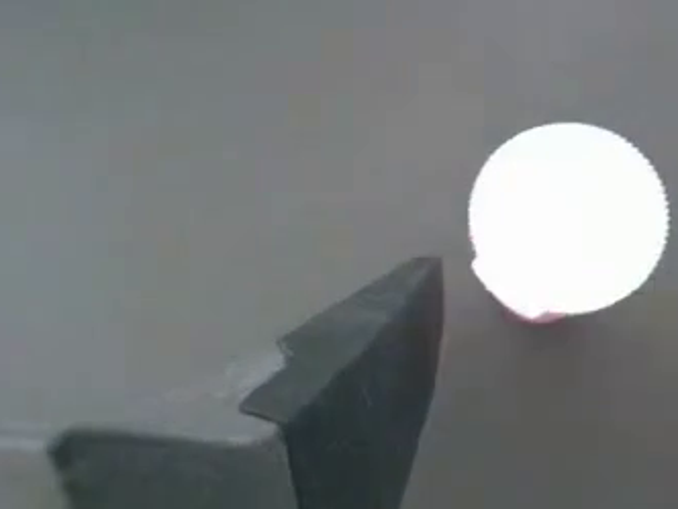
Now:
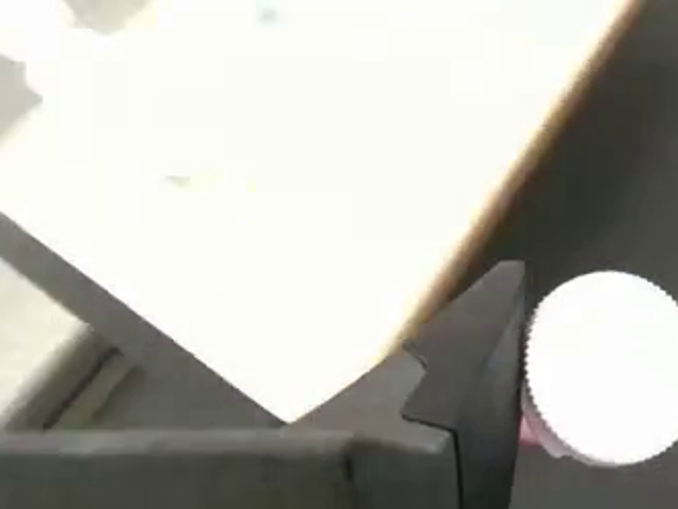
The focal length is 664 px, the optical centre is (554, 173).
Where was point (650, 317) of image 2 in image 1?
moved
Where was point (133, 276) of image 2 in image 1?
out of view
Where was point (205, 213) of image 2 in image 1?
out of view
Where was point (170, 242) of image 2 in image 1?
out of view
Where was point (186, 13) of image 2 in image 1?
out of view
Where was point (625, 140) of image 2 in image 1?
out of view
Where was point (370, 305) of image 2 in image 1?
out of view
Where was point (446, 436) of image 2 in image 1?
on the gripper
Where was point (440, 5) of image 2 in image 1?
out of view
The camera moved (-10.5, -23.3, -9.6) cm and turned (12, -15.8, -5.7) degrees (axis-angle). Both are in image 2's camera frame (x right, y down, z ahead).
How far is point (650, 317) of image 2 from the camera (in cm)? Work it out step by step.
Match in image 1: it moved, so can't triangulate
Depth ~ 8.6 cm
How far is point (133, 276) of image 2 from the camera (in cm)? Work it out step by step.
Match in image 1: out of view, so can't triangulate
Depth ~ 23.2 cm
